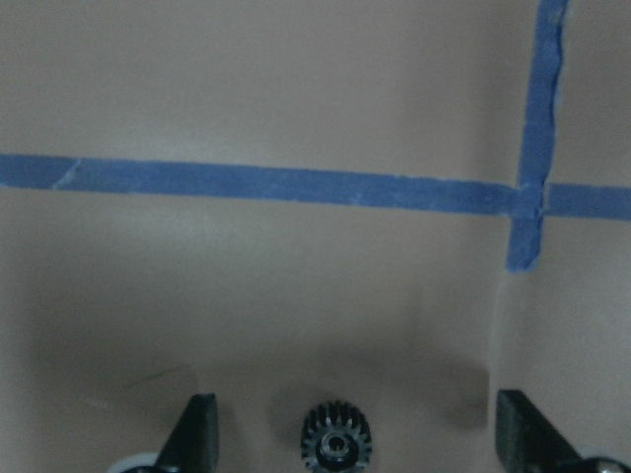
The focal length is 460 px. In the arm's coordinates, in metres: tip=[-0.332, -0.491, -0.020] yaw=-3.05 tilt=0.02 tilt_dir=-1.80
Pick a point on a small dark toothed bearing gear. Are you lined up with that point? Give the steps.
Small dark toothed bearing gear: pixel (336, 439)
Spot straight below the gripper: (353, 402)
Offset right in the image ≈ -0.006 m
Offset up in the image ≈ -0.003 m
Image right, in the arm's axes = (cos(yaw), sin(yaw)) = (cos(-3.05), sin(-3.05)) = (-0.996, -0.091)
Image up, in the arm's axes = (-sin(yaw), cos(yaw)) = (0.091, -0.996)
Move = offset right × image right + offset up × image up = -0.006 × (-0.996, -0.091) + (-0.003) × (0.091, -0.996) = (0.006, 0.004) m
Target = tip + move = (-0.332, -0.491) + (0.006, 0.004) = (-0.326, -0.487) m
Length of the move = √(0.006² + 0.004²) = 0.007 m
Lined up (within 0.02 m)? 0.007 < 0.02, so yes
